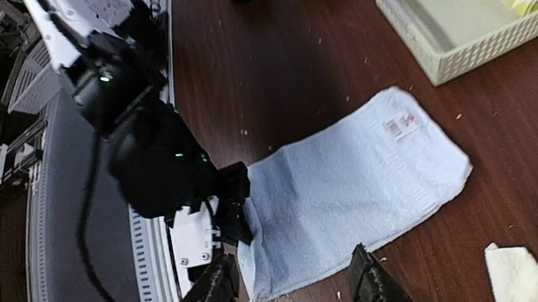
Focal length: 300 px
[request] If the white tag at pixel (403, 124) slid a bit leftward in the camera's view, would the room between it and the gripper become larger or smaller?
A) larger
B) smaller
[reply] B)
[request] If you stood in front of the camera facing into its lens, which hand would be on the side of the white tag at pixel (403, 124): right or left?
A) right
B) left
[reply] B)
